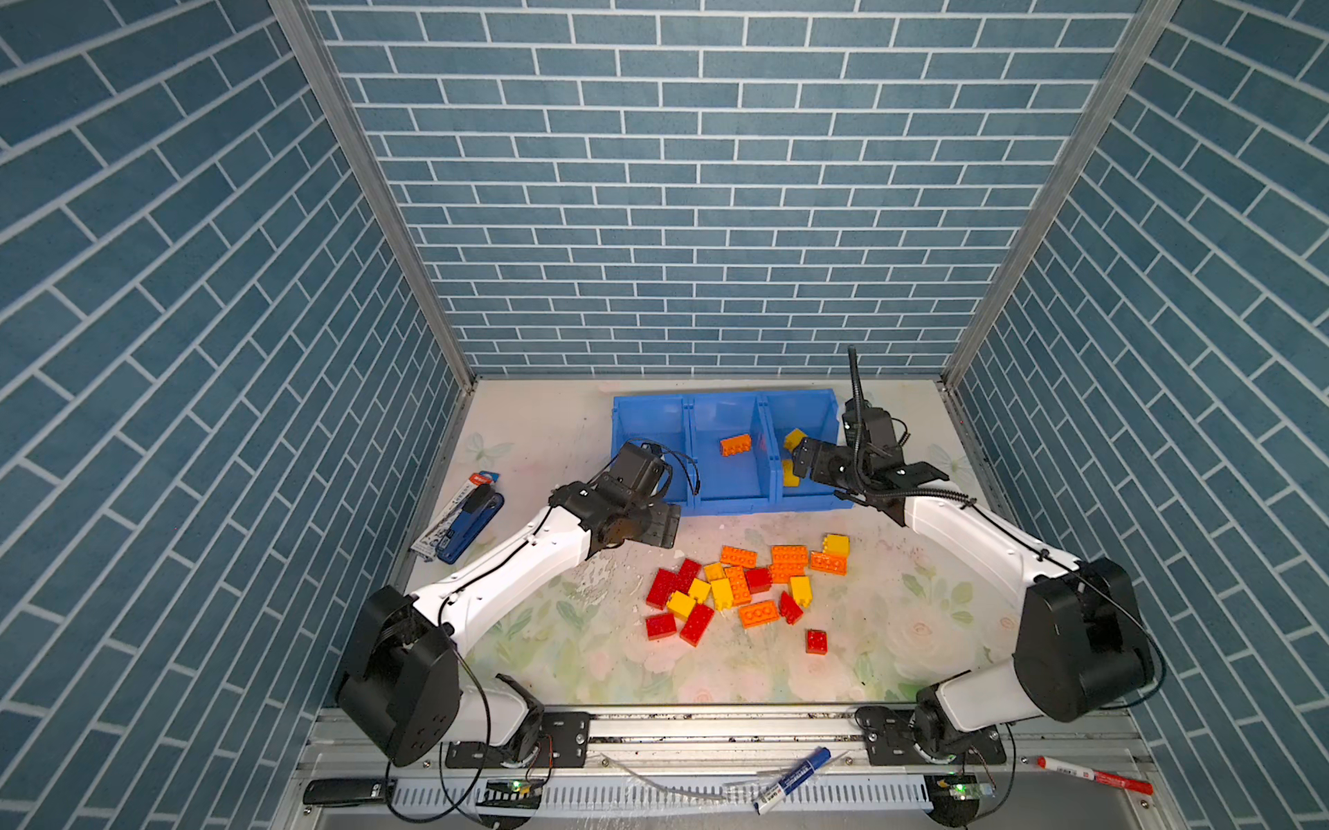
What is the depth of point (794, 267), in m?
1.05
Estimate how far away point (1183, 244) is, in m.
0.69
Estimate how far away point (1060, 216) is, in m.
0.93
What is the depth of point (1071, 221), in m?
0.89
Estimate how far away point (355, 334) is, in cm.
86.2
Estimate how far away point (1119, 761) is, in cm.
74.5
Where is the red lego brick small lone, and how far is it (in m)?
(815, 642), 0.836 m
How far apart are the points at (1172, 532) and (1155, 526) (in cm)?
2.3
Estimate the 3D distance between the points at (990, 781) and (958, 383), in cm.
86.0
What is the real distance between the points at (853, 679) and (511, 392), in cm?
94.7
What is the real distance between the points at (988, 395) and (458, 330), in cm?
122.1
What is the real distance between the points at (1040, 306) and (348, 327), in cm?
124.7
